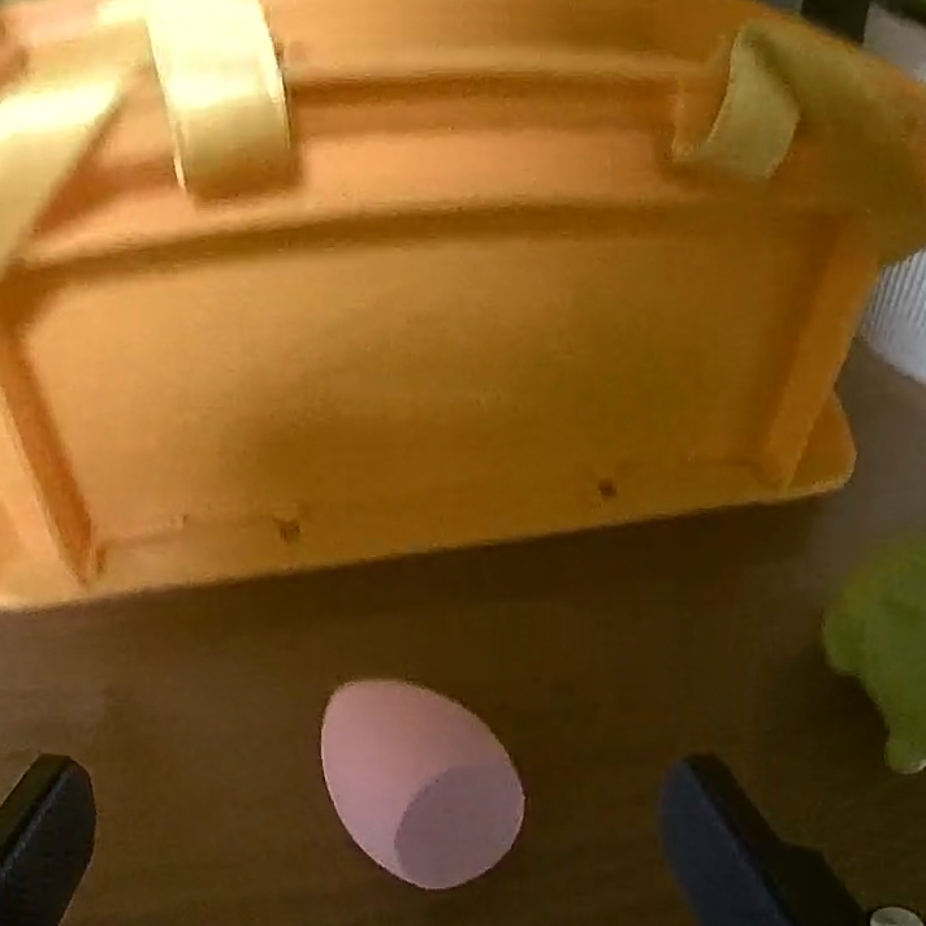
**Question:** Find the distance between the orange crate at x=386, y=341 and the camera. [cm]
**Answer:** 18.1cm

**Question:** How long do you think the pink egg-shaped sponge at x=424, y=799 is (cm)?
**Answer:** 5.2cm

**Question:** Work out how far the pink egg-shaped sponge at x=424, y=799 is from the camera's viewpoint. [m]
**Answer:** 0.149m

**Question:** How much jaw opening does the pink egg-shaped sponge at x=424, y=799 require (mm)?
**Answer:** 37mm

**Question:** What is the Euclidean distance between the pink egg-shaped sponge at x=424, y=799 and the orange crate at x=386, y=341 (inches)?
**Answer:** 4.0in

